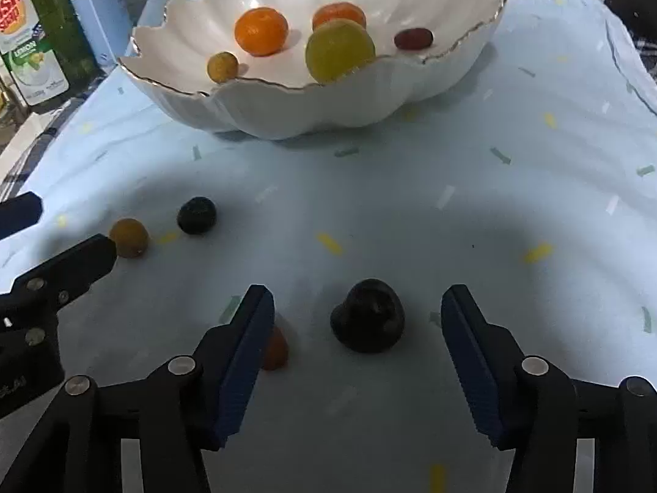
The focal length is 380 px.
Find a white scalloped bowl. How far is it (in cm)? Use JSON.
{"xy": [275, 99], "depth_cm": 16.8}
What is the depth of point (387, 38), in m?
0.307
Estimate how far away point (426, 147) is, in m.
0.218
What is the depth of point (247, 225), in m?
0.192
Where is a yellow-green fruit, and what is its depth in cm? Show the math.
Pixel: (340, 46)
Endpoints: (306, 63), (367, 32)
Size in pixels = √((367 - 306)² + (63 - 32)²) = 68 px
Real size ≈ 4.6 cm
Distance from the camera = focal length · real size / size in pixels = 380 · 4.6 / 68 = 25.7 cm
